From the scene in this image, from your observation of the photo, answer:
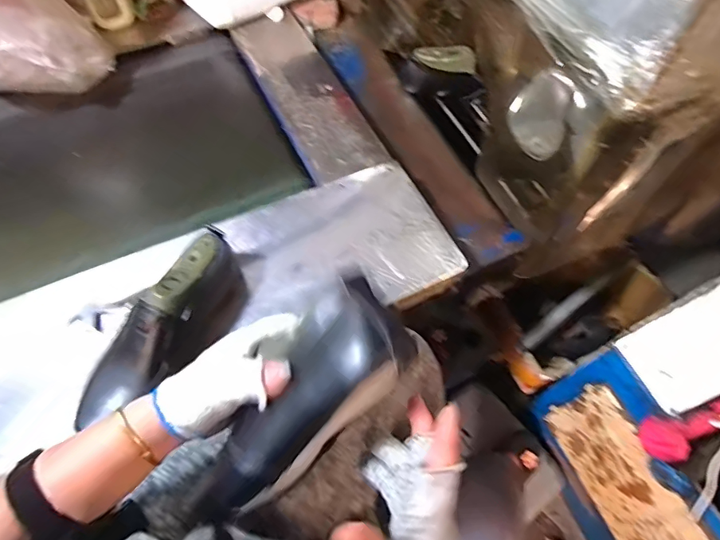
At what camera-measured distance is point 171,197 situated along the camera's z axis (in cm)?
103.1

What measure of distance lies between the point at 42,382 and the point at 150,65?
0.636 metres

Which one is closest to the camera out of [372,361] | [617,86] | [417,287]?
[372,361]

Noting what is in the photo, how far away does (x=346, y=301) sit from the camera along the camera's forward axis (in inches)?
14.01

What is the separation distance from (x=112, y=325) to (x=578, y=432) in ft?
2.879

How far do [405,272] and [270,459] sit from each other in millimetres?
386

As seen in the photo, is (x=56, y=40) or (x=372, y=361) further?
(x=56, y=40)

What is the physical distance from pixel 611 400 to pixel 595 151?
486 millimetres

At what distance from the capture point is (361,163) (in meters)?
0.795

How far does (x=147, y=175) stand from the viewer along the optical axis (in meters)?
1.001

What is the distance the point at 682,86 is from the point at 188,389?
531 mm

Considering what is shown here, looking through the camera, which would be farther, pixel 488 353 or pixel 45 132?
pixel 488 353

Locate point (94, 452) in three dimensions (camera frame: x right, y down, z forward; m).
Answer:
(-0.207, 0.142, 0.383)

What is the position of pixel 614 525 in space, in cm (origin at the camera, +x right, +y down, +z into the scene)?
(51.2, 51.2, 96.4)

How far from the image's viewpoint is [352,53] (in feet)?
3.417

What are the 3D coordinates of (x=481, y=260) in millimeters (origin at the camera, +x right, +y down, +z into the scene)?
(203, -15, 805)

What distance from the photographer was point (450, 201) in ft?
2.775

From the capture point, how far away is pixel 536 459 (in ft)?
3.570

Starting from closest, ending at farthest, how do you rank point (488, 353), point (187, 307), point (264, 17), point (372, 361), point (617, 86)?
point (372, 361)
point (617, 86)
point (187, 307)
point (264, 17)
point (488, 353)

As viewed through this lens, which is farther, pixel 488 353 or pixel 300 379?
pixel 488 353

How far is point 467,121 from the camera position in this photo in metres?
1.012

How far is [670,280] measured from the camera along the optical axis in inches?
46.51

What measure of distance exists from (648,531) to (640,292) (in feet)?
1.779
